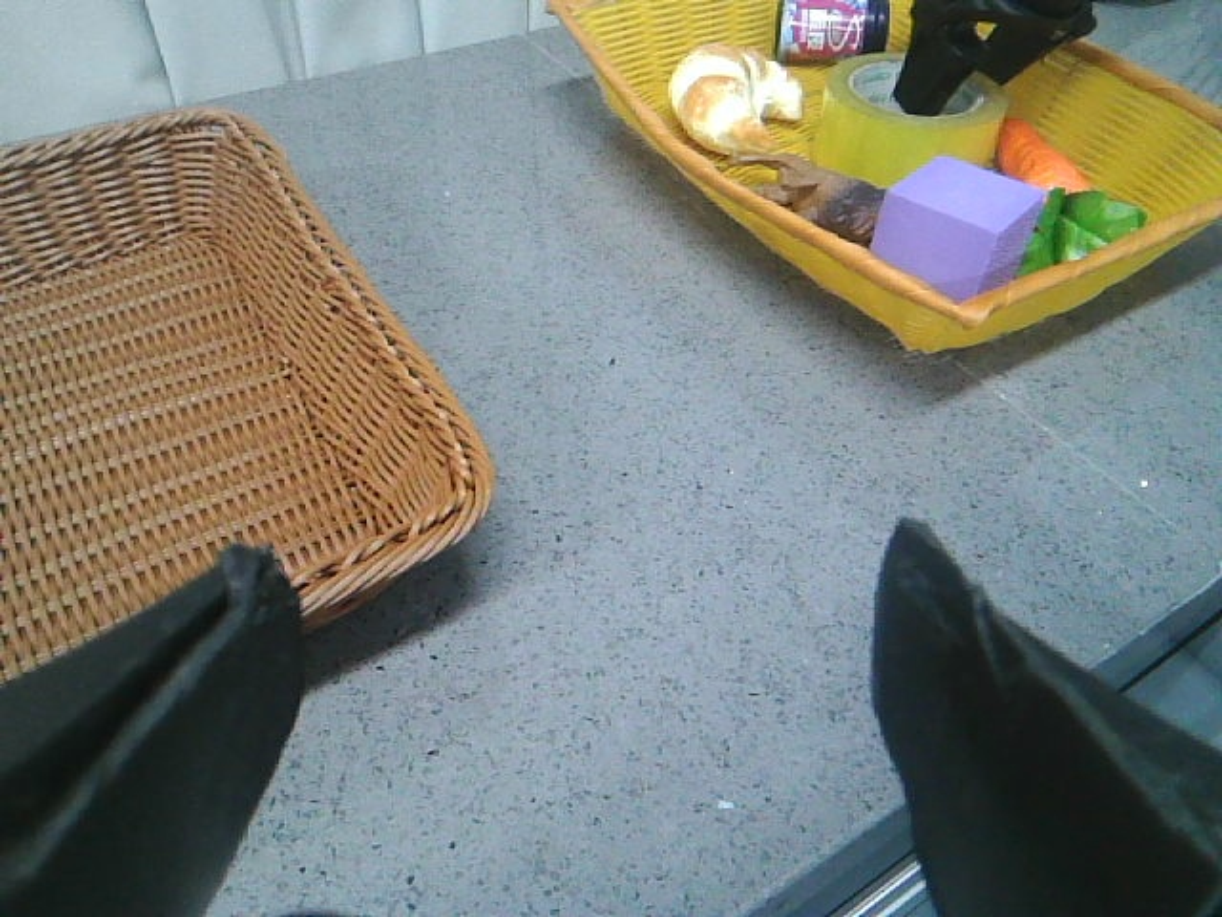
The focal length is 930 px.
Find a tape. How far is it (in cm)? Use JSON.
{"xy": [871, 142], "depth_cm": 56.1}
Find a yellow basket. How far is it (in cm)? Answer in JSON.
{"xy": [1138, 132], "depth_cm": 57.4}
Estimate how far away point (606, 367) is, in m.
0.48
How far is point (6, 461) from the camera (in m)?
0.40
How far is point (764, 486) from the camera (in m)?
0.42
